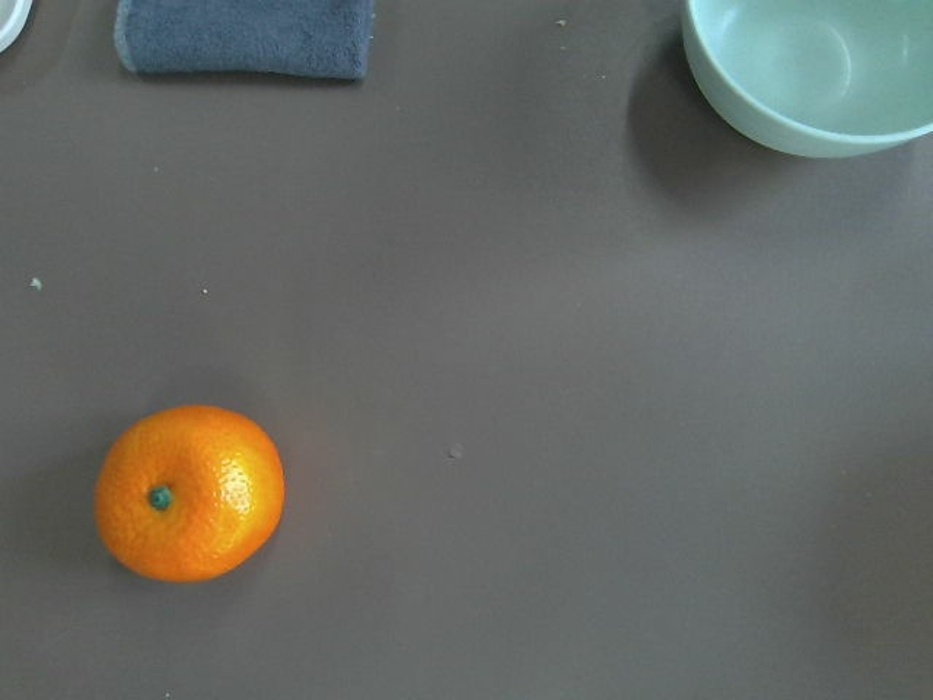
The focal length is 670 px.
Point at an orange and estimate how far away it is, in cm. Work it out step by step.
Pixel: (190, 495)
Opposite edges: (189, 406), (189, 581)
Size in pixels = 581 - 406 = 175 px
Physical size ≈ 6.8 cm
Distance from the camera = focal length × physical size / size in pixels = 670 × 6.8 / 175 = 26.0 cm
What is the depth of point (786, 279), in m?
0.31
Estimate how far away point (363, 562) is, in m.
0.30
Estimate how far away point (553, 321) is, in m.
0.32
